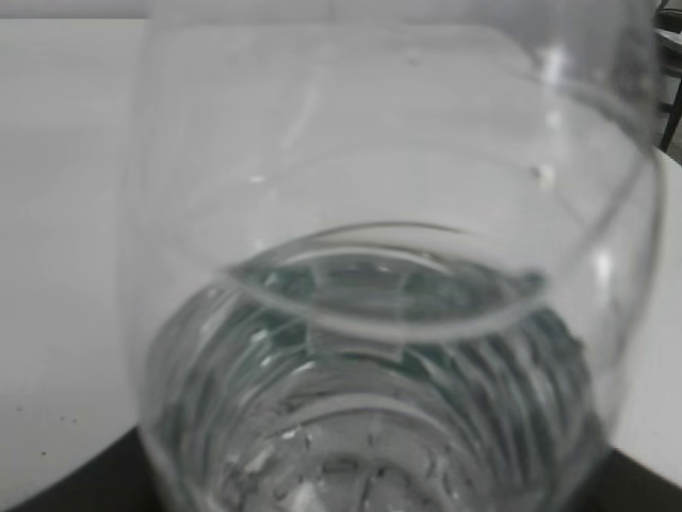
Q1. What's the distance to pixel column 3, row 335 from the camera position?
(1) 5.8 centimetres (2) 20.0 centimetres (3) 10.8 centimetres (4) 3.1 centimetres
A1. 2

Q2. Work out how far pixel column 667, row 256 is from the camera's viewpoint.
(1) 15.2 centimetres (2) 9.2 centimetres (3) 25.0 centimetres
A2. 3

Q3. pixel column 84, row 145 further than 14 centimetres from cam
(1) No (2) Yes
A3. 2

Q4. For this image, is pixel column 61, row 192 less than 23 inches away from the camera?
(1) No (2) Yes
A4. 2

